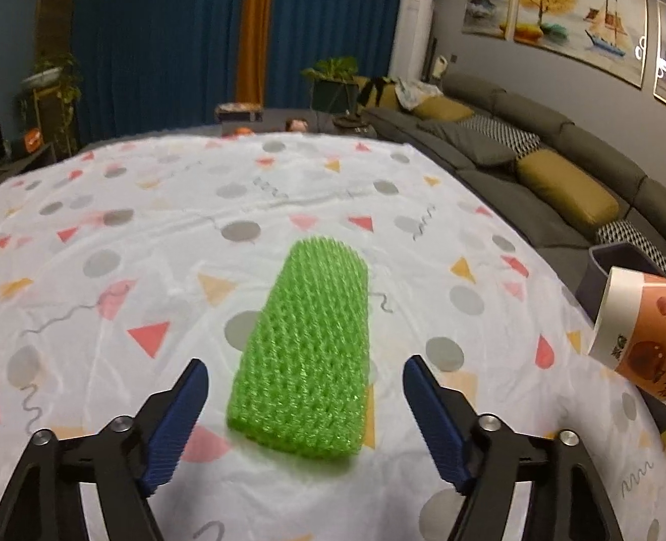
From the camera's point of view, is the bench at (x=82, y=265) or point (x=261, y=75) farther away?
Ranking point (x=261, y=75) and the bench at (x=82, y=265) by depth, the farther comes out as point (x=261, y=75).
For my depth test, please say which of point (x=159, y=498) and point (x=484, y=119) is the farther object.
Out of point (x=159, y=498) and point (x=484, y=119), the one further from the camera is point (x=484, y=119).
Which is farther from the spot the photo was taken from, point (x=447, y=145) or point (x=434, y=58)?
Measured from the camera, the farther of point (x=447, y=145) and point (x=434, y=58) is point (x=434, y=58).
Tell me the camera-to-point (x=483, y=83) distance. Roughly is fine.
From the viewpoint of this photo, point (x=483, y=83) is 2.0 meters away.
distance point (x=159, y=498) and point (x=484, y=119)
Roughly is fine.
Measured point to point, point (x=159, y=498) and point (x=484, y=119) are 2.4 meters apart.
